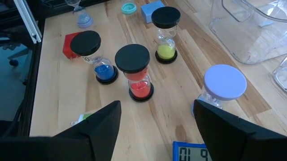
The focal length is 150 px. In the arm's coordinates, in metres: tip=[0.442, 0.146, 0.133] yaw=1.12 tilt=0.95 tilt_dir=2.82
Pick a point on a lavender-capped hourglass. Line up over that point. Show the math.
Lavender-capped hourglass: at (223, 85)
Where the gripper would land: (169, 141)
Offset right in the image ≈ 0.067 m
Offset up in the image ≈ 0.039 m
Image right, in the arm's axes = (cos(yaw), sin(yaw)) = (cos(1.12), sin(1.12)) = (0.436, 0.900)
Image up, in the arm's axes = (-sin(yaw), cos(yaw)) = (-0.900, 0.436)
Move = offset right · image right + offset up · image up = 0.067 · (0.436, 0.900) + 0.039 · (-0.900, 0.436) = (-0.006, 0.077) m
New position = tip + move = (0.442, 0.146) + (-0.006, 0.077) = (0.436, 0.223) m
Length of the move = √((-0.006)² + 0.077²) = 0.077 m
Lined up before moving (within 0.02 m)? 0.077 ≥ 0.02, so no
